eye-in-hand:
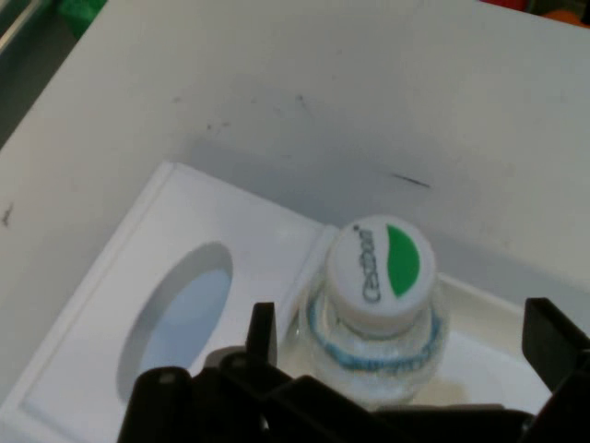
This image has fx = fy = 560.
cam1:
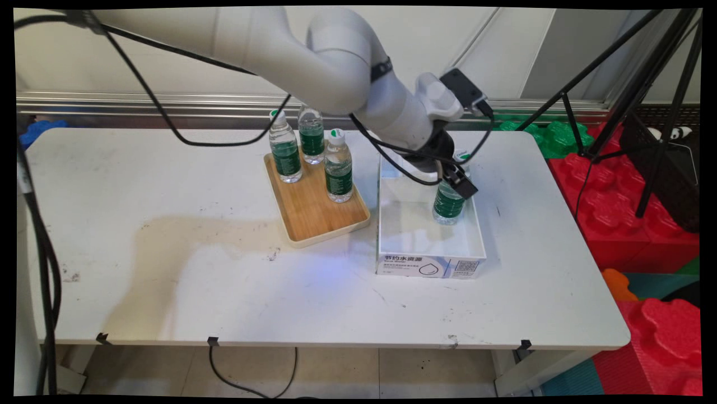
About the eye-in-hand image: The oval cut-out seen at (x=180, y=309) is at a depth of 35.8 centimeters.
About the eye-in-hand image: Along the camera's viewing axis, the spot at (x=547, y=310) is 16.2 centimeters out.
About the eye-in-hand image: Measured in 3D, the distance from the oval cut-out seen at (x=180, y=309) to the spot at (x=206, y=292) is 2.0 centimeters.
